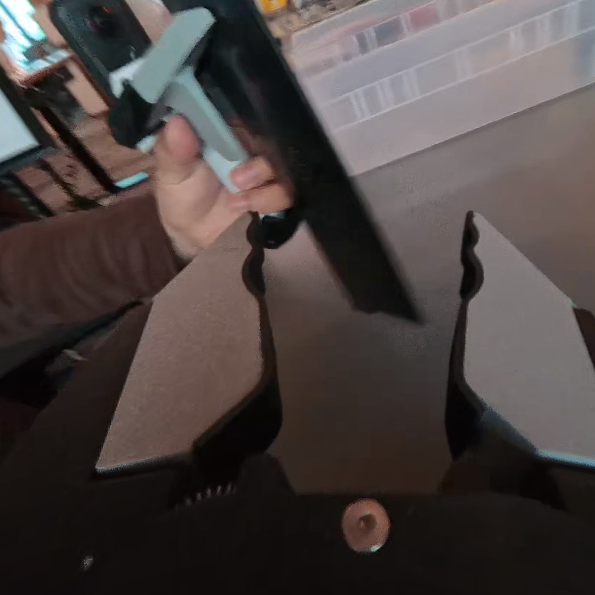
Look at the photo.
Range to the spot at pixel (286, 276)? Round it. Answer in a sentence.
In camera coordinates, the spot at pixel (286, 276) has a depth of 0.31 m.
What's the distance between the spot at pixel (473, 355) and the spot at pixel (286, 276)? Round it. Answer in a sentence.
The segment joining the spot at pixel (473, 355) and the spot at pixel (286, 276) has a length of 0.24 m.
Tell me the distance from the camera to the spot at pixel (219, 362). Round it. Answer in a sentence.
The depth of the spot at pixel (219, 362) is 0.08 m.
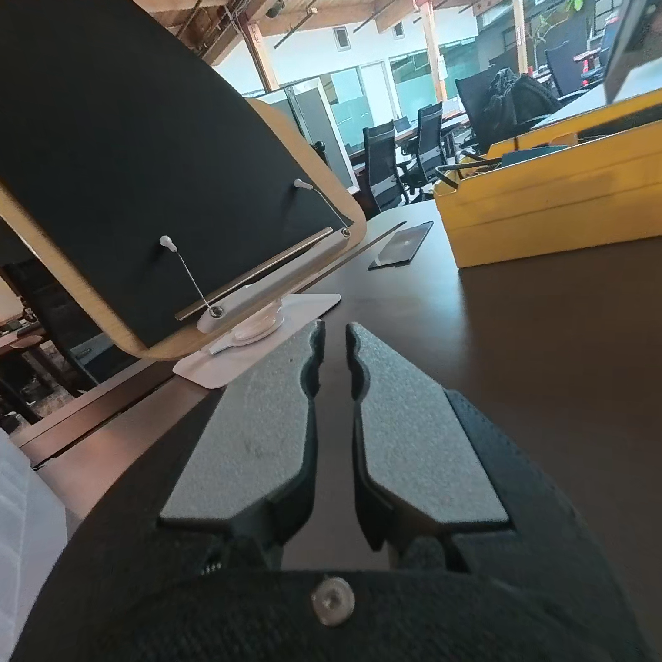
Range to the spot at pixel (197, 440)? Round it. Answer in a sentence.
In camera coordinates, the spot at pixel (197, 440) has a depth of 0.08 m.
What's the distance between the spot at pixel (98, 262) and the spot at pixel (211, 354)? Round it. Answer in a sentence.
The segment joining the spot at pixel (98, 262) and the spot at pixel (211, 354) has a length of 0.20 m.
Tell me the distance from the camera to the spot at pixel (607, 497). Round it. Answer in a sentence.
The depth of the spot at pixel (607, 497) is 0.15 m.
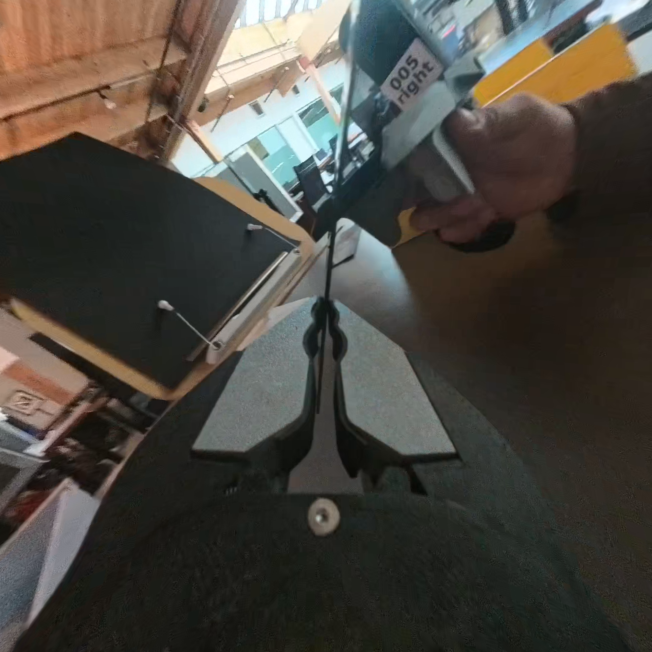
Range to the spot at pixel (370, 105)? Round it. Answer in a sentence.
In camera coordinates, the spot at pixel (370, 105) has a depth of 0.40 m.
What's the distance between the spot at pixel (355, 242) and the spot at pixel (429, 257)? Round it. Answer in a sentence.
The segment joining the spot at pixel (355, 242) and the spot at pixel (429, 257) has a length of 0.26 m.
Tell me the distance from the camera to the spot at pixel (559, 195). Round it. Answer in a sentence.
The depth of the spot at pixel (559, 195) is 0.21 m.
